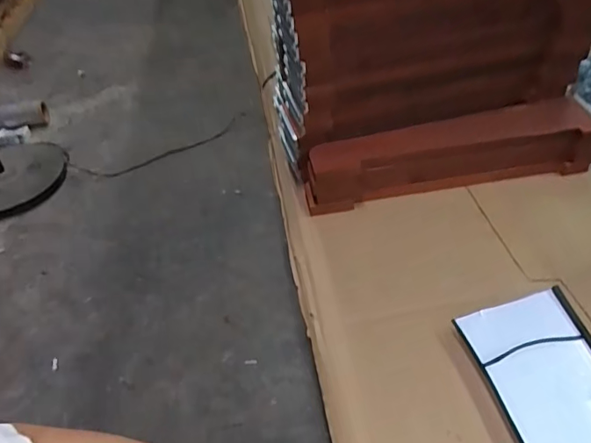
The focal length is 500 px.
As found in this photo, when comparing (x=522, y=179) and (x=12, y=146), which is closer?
(x=522, y=179)

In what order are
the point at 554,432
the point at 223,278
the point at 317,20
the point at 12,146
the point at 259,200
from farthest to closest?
the point at 12,146
the point at 259,200
the point at 223,278
the point at 317,20
the point at 554,432

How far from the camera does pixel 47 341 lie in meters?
1.27

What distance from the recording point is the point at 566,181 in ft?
1.95

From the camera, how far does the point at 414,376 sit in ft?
1.58

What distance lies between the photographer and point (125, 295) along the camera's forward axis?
1404 millimetres

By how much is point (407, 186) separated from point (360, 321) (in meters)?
0.20

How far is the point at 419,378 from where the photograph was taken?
1.588ft

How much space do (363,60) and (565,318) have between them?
32.9cm

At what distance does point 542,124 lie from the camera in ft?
1.91

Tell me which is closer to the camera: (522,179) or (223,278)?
(522,179)

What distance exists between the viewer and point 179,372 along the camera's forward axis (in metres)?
1.25

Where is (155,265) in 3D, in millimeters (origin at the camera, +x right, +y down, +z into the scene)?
(-418, 132, 1498)

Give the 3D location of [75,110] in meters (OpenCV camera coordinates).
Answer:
(-0.951, -0.480, 2.178)

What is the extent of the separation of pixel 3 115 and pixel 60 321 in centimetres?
114.2

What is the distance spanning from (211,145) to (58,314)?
2.819 ft

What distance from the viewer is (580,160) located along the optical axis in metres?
0.60

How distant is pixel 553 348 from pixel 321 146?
31.5cm

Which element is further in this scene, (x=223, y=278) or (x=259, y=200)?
(x=259, y=200)

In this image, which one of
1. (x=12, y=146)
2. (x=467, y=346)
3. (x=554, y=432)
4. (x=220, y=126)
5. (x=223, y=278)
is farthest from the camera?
(x=220, y=126)

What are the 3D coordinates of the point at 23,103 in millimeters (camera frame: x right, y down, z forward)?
(-1135, -494, 2101)

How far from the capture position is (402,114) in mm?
597

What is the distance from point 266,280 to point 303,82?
0.98 m
